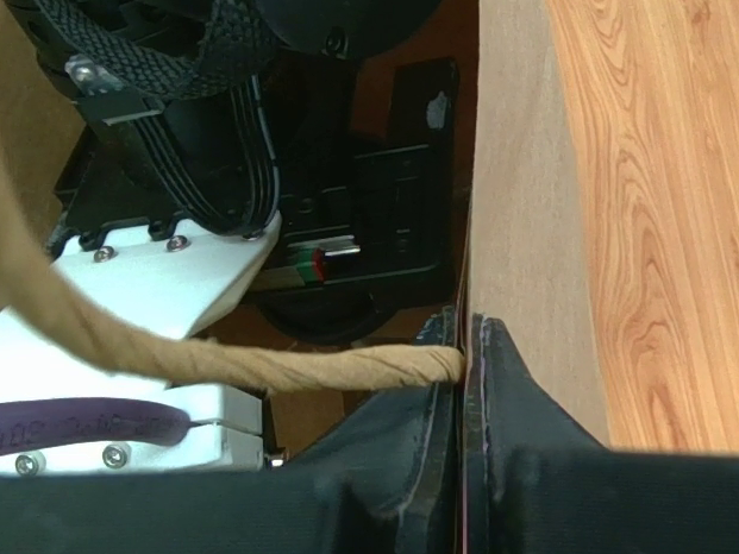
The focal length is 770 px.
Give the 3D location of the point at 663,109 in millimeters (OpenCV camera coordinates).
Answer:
(206, -117, 513)

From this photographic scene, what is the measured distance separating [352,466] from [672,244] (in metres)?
0.462

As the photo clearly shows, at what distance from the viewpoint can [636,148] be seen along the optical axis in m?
0.501

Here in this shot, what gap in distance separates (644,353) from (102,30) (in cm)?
39.4

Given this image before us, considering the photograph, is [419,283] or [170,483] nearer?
[170,483]

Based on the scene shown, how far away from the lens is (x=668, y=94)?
51.6 centimetres

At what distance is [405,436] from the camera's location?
89 mm

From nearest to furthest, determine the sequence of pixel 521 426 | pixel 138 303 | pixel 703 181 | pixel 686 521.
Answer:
pixel 686 521 → pixel 521 426 → pixel 138 303 → pixel 703 181

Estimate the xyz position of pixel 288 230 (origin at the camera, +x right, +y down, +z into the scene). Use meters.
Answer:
(-0.020, -0.012, 0.201)

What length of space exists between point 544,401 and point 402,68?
0.579 feet

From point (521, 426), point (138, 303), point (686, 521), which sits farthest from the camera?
point (138, 303)

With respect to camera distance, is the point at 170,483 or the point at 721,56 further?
the point at 721,56

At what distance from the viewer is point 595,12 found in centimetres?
51.9

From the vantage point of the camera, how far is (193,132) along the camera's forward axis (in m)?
0.188

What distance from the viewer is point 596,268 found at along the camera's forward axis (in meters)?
0.477

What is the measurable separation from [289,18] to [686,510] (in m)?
0.108

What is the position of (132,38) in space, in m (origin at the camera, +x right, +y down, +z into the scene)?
(-0.050, -0.051, 0.168)

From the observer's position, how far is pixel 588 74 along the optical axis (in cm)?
50.6

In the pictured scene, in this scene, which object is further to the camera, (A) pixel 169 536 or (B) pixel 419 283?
(B) pixel 419 283

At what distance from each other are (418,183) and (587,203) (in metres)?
0.303

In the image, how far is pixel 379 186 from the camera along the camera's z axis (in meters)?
0.215

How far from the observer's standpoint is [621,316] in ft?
1.552

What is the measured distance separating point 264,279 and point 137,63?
0.063 m
